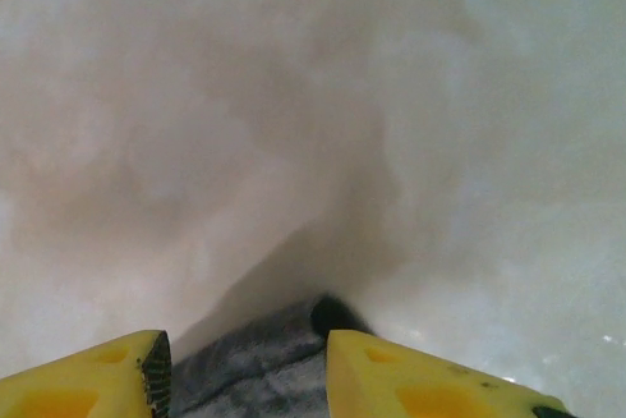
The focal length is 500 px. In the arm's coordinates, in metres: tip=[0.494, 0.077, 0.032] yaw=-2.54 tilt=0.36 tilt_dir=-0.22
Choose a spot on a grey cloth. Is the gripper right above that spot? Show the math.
Grey cloth: pixel (248, 396)
Going straight down, the gripper lands at: (264, 317)
Gap right in the image: about -0.003 m
Gap up in the image: about -0.016 m
Image right, in the arm's axes = (cos(yaw), sin(yaw)) = (cos(-2.54), sin(-2.54)) = (-0.824, -0.566)
Image up, in the arm's axes = (-sin(yaw), cos(yaw)) = (0.566, -0.824)
Move = gap right * image right + gap up * image up = -0.003 * (-0.824, -0.566) + (-0.016) * (0.566, -0.824) = (-0.007, 0.015) m
Goal = tip + move = (0.494, 0.077) + (-0.007, 0.015) = (0.487, 0.092) m
Distance to move = sqrt((-0.007)^2 + 0.015^2) = 0.017 m
Lined up (within 0.02 m)? 0.017 < 0.02, so yes
